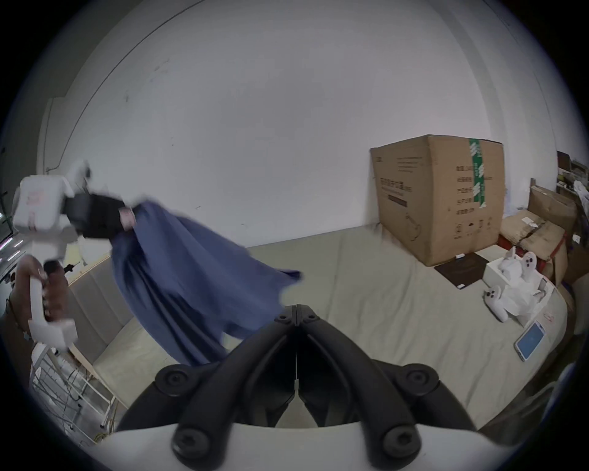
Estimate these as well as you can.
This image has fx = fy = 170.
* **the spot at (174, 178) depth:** 109.9 centimetres
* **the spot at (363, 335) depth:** 39.0 centimetres
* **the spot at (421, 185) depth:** 52.5 centimetres
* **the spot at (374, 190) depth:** 104.4 centimetres
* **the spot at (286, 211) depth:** 114.0 centimetres
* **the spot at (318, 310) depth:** 52.2 centimetres
